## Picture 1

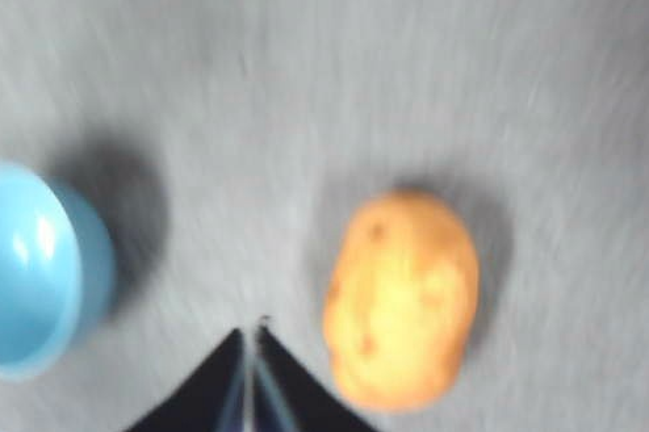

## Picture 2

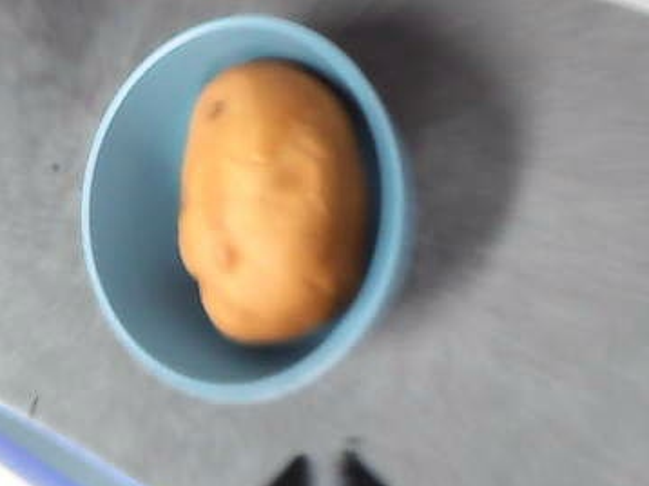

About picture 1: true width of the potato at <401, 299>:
6.1cm
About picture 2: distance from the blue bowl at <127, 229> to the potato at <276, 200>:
7.2cm
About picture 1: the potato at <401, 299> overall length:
9.5cm
